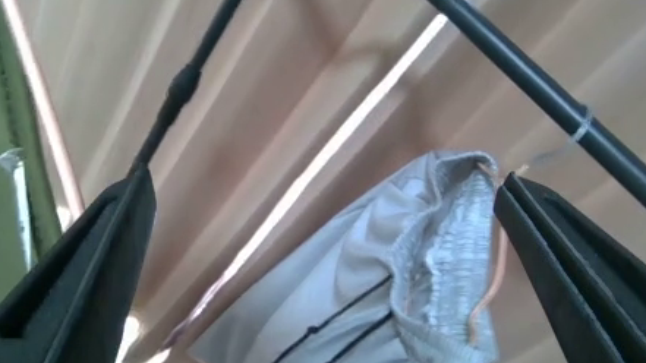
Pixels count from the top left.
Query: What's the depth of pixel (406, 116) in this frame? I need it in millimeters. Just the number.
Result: 663
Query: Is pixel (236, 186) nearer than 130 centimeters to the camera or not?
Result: Yes
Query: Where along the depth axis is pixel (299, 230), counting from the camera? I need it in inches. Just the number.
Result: 31.8
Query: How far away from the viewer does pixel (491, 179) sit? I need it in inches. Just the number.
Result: 19.5
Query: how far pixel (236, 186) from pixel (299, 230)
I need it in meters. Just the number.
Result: 0.140
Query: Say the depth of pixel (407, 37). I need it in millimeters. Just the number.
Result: 619
